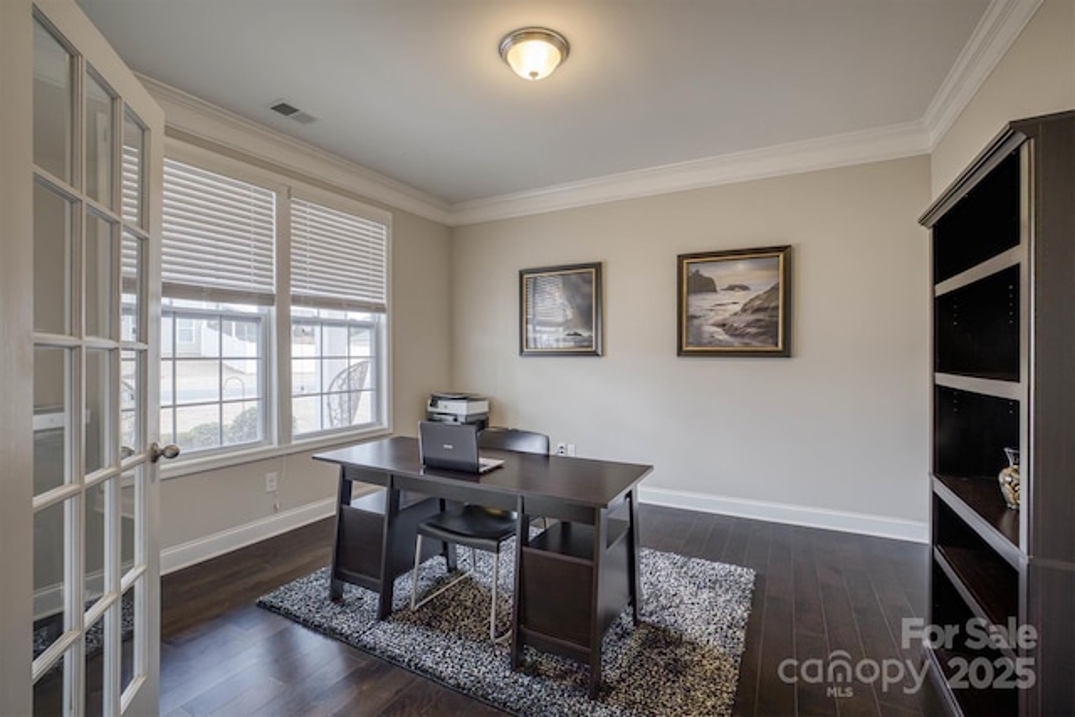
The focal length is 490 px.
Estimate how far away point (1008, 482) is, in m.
1.58
